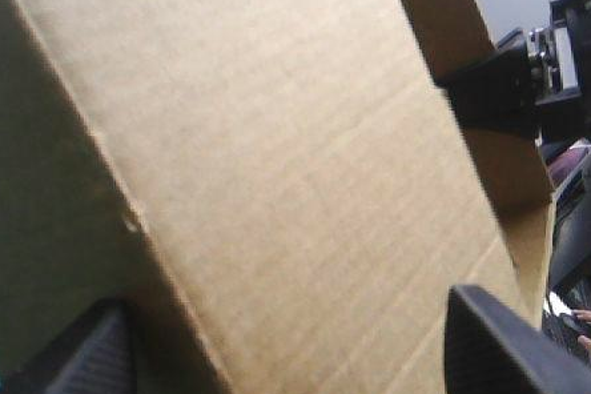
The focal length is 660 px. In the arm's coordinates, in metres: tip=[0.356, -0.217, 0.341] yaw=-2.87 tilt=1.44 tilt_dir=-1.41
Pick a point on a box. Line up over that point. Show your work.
Box: at (181, 113)
Spot straight below the gripper: (262, 363)
Error right in the image ≈ -0.037 m
Error up in the image ≈ 0.024 m
Image right, in the arm's axes = (cos(yaw), sin(yaw)) = (cos(-2.87), sin(-2.87)) = (-0.963, -0.268)
Image up, in the arm's axes = (-sin(yaw), cos(yaw)) = (0.268, -0.963)
Move = error right * image right + error up * image up = -0.037 * (-0.963, -0.268) + 0.024 * (0.268, -0.963) = (0.042, -0.013) m
Goal = tip + move = (0.356, -0.217) + (0.042, -0.013) = (0.398, -0.230) m
Length of the move = sqrt(0.042^2 + (-0.013)^2) = 0.044 m
Lined up before the move (within 0.02 m)? 0.044 >= 0.02, so no
